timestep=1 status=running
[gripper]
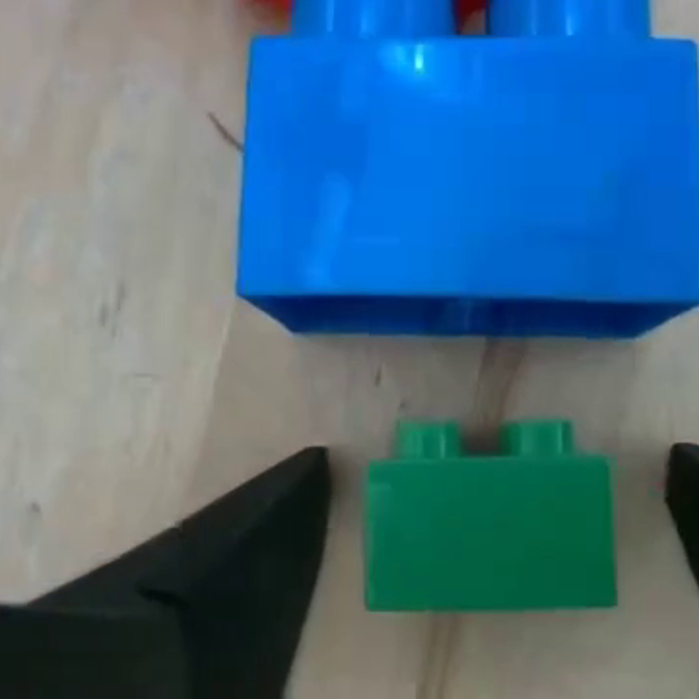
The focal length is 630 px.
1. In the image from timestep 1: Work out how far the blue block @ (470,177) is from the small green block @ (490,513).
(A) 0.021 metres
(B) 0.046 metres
B
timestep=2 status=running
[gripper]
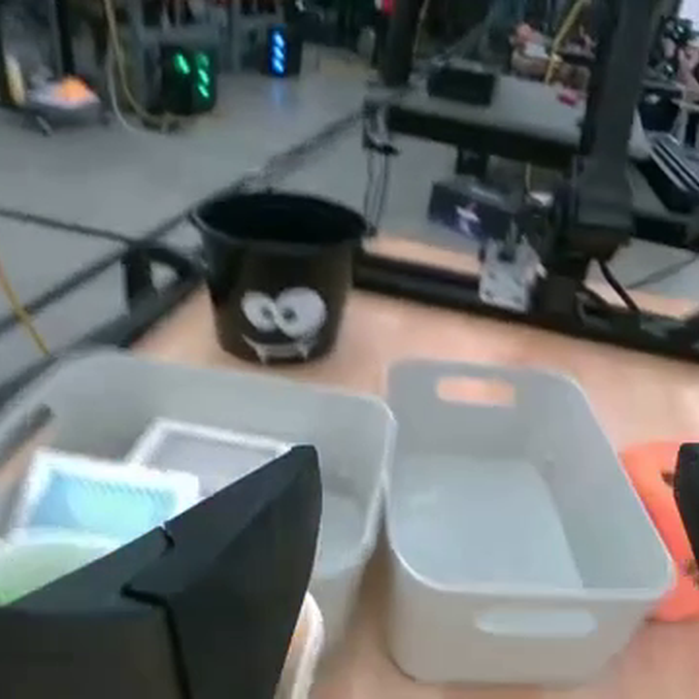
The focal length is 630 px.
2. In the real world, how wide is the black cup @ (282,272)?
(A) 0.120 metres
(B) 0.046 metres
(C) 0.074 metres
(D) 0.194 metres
A
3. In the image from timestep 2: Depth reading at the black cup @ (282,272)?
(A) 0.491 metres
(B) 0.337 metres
A
